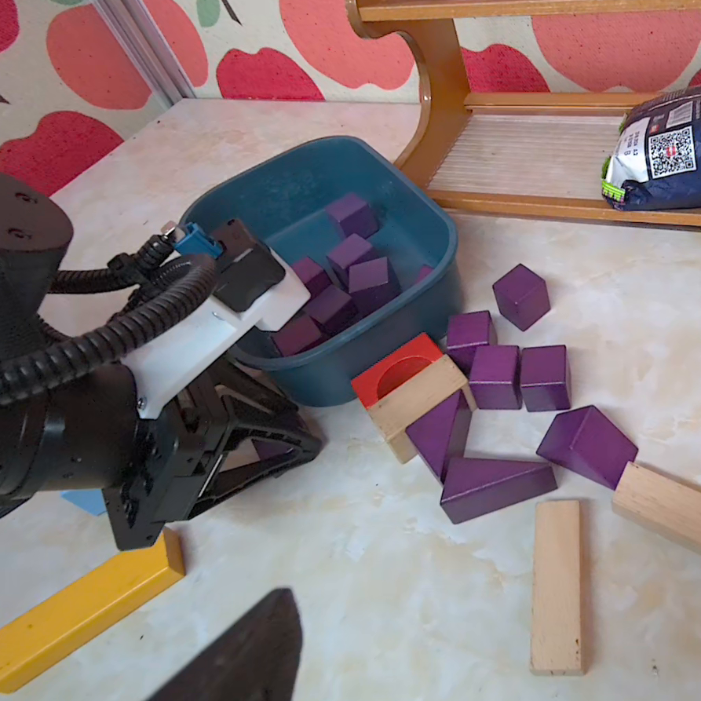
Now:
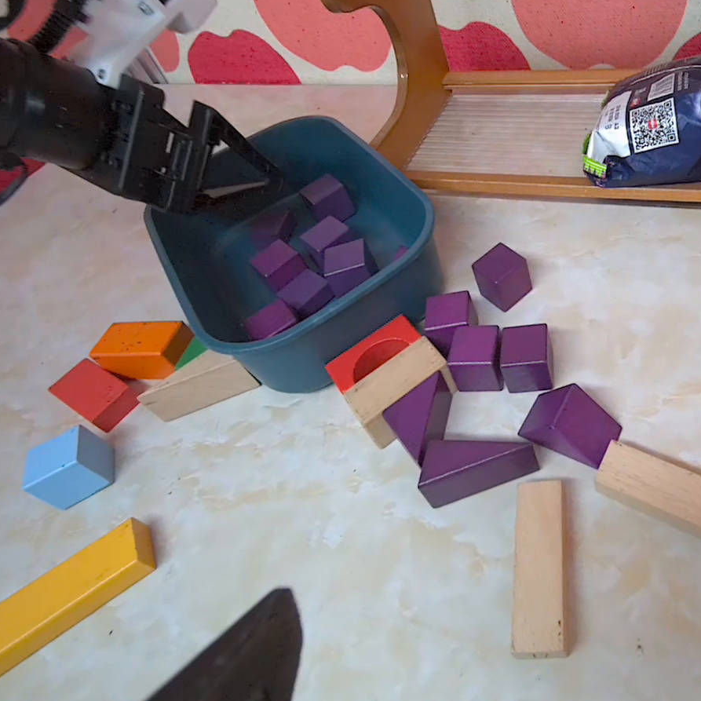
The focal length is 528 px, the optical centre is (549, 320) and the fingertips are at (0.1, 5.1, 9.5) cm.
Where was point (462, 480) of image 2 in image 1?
[482, 497]
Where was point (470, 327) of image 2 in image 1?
[491, 347]
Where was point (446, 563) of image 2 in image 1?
[466, 578]
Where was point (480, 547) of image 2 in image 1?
[499, 564]
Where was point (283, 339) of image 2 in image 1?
[311, 356]
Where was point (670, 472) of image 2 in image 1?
[686, 495]
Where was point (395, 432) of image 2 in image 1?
[417, 449]
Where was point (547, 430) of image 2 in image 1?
[565, 450]
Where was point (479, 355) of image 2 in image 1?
[499, 374]
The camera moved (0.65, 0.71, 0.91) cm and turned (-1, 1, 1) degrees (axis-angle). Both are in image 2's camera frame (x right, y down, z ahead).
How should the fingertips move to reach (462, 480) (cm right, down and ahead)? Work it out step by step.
Match in image 1: (482, 497)
Lens distortion: small
Corrected for the turn = (482, 497) rotated by (1, -1, -1) degrees = (476, 488)
Parallax in x = 476 − 462 = 14 px
Pixels from centre = 476 − 549 = -73 px
Depth = (focal length × move right − pixels from centre × move ahead) ÷ parallax = (528 × 0.65 − (-73) × 0.91) ÷ 14 = (343.2 − (-66.43)) ÷ 14 = 409.63 ÷ 14 = 29.3 cm
Right of the camera ≈ -4.8 cm
Down from the camera ≈ 8.3 cm
From the fingertips = (right, down, depth) − fingertips = (-4.8, 8.3, 29.3) − (0.1, 5.1, 9.5) = (-4.9, 3.2, 19.8) cm
If I closed now, would that point be between the fingertips? no
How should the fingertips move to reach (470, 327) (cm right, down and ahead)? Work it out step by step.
Match in image 1: (491, 347)
Lens distortion: small
Corrected for the turn = (491, 347) rotated by (1, -1, -1) degrees = (482, 339)
Parallax in x = 482 − 470 = 12 px
Pixels from centre = 482 − 549 = -67 px
Depth = (focal length × move right − pixels from centre × move ahead) ÷ parallax = (528 × 0.65 − (-67) × 0.91) ÷ 12 = (343.2 − (-60.97)) ÷ 12 = 404.17 ÷ 12 = 33.7 cm
Right of the camera = (x − centre x) × depth ÷ focal length = (470 − 549) × 33.7 ÷ 528 = -5.0 cm
Down from the camera = (y − centre y) × depth ÷ focal length = (327 − 320) × 33.7 ÷ 528 = 0.4 cm
From the fingertips = (right, down, depth) − fingertips = (-5.0, 0.4, 33.7) − (0.1, 5.1, 9.5) = (-5.1, -4.7, 24.2) cm
If I closed now, would that point be between the fingertips? no
